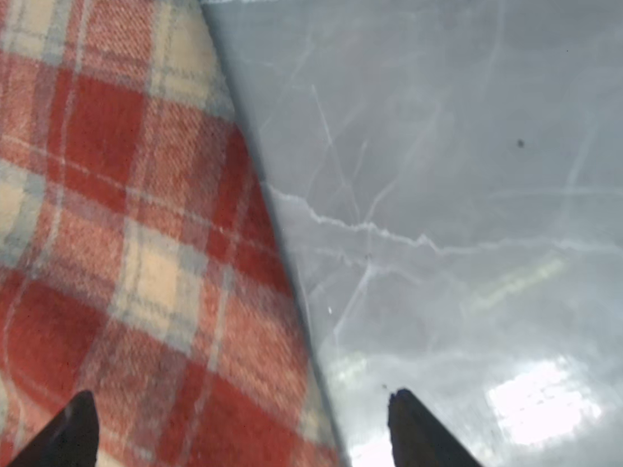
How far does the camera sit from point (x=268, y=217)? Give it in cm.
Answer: about 14.9 centimeters
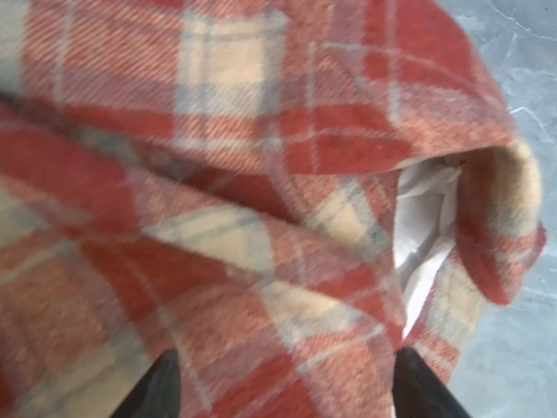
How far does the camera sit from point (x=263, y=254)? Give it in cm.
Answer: about 15.4 centimeters
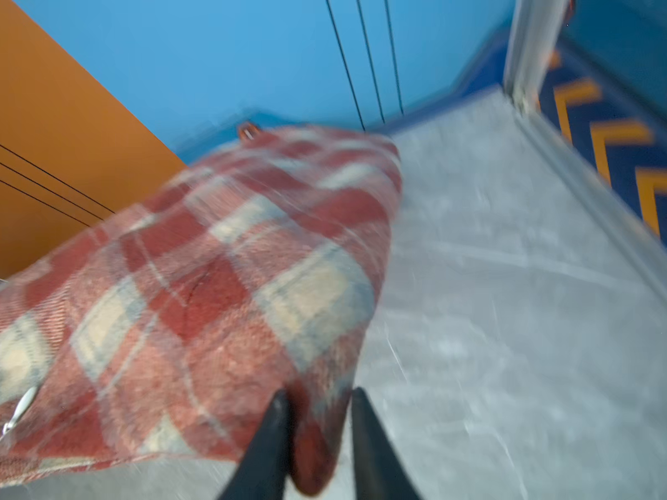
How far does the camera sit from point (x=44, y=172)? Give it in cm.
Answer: about 45.2 centimeters
